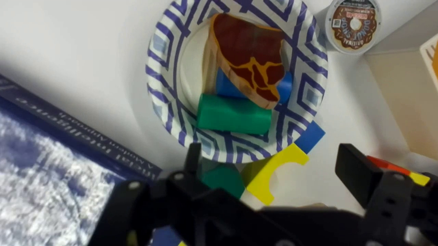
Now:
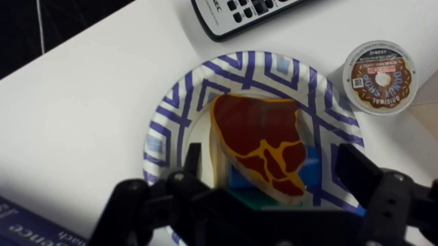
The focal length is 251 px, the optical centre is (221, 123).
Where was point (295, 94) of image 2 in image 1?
[284, 25]
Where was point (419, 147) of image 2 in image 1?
[364, 89]
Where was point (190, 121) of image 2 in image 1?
[189, 31]
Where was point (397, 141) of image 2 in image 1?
[349, 82]
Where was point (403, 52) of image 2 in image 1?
[377, 5]
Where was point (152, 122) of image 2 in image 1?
[159, 23]
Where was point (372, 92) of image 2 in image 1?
[345, 33]
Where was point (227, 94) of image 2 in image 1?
[226, 13]
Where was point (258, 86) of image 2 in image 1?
[254, 12]
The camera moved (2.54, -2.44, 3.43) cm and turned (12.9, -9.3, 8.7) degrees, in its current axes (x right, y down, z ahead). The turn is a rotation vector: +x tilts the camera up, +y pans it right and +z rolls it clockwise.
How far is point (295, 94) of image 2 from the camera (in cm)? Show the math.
Same point in image 1: (284, 25)
Lens distortion: small
Corrected for the turn = (284, 25) rotated by (-12.9, 9.3, -8.7) degrees = (312, 71)
Shift in y = 71 - 94 = -23 px
Pixels from centre = 71 - 123 = -52 px
Depth = (focal length * move down - pixels from centre * move ahead) / shift = (251 * (-2.44) - (-52) * 3.43) / (-23) = (-612.44 - (-178.36)) / (-23) = -434.08 / (-23) = 18.9 cm
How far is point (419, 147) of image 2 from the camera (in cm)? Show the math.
Same point in image 1: (364, 89)
Lens distortion: small
Corrected for the turn = (364, 89) rotated by (-12.9, 9.3, -8.7) degrees = (418, 118)
Shift in y = 118 - 147 = -29 px
Pixels from centre = 118 - 123 = -5 px
Depth = (focal length * move down - pixels from centre * move ahead) / shift = (251 * (-2.44) - (-5) * 3.43) / (-29) = (-612.44 - (-17.15)) / (-29) = -595.29 / (-29) = 20.5 cm
